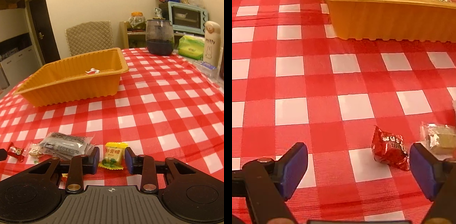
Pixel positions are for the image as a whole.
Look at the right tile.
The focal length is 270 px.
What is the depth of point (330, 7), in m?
0.25
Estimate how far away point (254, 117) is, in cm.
20.9
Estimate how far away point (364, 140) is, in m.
0.21
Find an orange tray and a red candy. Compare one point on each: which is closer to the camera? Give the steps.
Orange tray: at (421, 23), depth ≈ 28.0 cm
Red candy: at (390, 151), depth ≈ 17.8 cm
Comparison: 17.8 < 28.0
Closer: red candy
